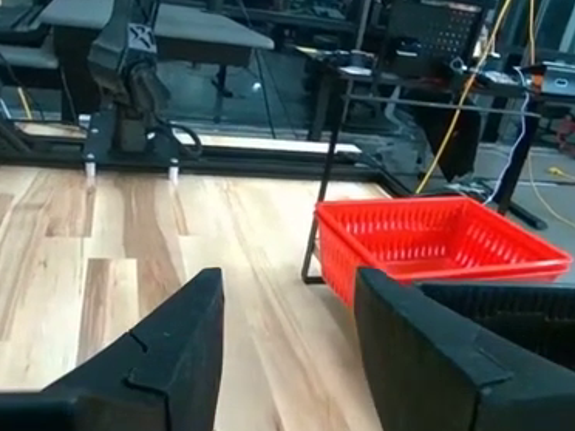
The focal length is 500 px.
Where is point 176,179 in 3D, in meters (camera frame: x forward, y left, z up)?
(0.645, 0.145, 0.046)

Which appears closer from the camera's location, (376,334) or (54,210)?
(376,334)

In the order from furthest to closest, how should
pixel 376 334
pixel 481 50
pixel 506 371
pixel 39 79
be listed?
1. pixel 481 50
2. pixel 39 79
3. pixel 376 334
4. pixel 506 371

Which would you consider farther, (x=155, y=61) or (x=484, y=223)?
(x=155, y=61)

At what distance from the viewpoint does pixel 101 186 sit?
1.923 feet

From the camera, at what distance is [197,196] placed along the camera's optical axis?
60.7 cm

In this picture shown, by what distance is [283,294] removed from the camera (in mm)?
457

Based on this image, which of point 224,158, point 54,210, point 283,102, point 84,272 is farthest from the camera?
point 283,102

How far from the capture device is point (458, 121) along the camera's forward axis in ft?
8.982

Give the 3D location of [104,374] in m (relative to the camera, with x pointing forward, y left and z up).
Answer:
(0.060, 0.023, -0.020)

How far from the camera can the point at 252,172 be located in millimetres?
704

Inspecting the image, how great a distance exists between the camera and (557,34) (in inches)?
157.59

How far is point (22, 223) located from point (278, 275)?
0.857 feet

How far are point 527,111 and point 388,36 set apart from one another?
106.0 centimetres

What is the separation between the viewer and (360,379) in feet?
1.235

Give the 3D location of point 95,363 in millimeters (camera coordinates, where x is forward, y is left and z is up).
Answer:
(63, 25, -19)

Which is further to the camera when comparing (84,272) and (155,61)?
(155,61)

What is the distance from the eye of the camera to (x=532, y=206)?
11.087 ft

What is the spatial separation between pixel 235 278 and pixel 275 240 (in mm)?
93

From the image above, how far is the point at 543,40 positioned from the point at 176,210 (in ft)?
13.848

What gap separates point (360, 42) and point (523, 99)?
1.241 meters

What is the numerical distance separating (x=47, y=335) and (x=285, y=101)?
313.8 cm

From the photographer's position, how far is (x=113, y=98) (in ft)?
2.050
